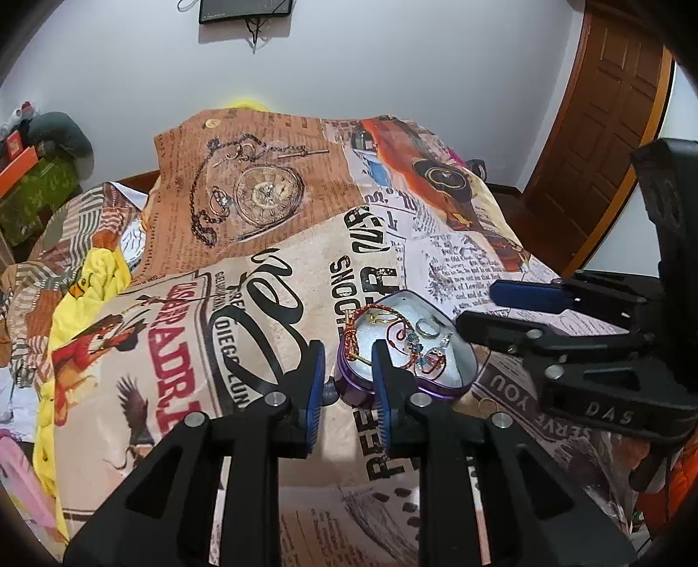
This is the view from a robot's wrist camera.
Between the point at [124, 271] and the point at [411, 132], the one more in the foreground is the point at [124, 271].
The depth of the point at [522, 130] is 143.6 cm.
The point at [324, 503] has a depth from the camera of 11.9 cm.
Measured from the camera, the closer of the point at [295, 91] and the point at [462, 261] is the point at [462, 261].
